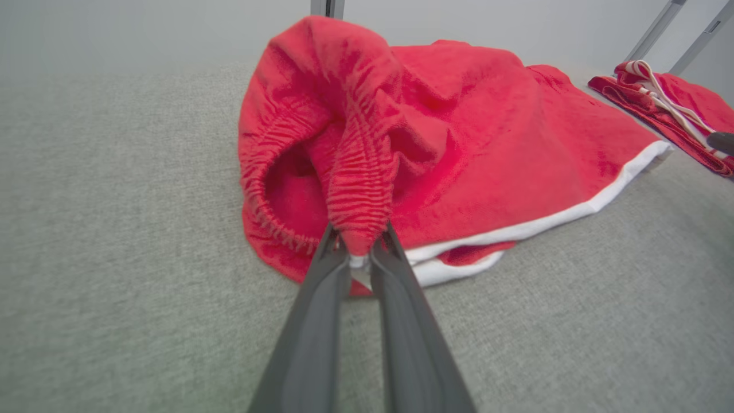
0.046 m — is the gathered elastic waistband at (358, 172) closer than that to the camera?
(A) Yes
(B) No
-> (B) No
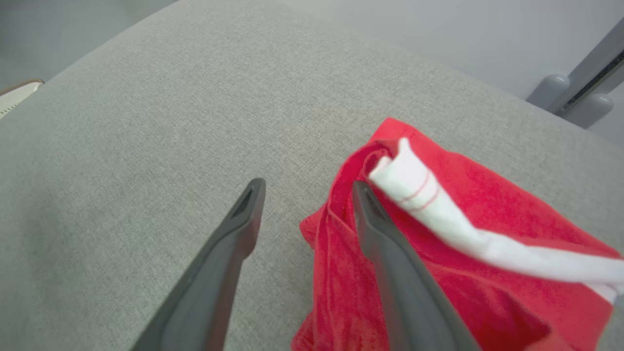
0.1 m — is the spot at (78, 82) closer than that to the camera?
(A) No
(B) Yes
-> (A) No
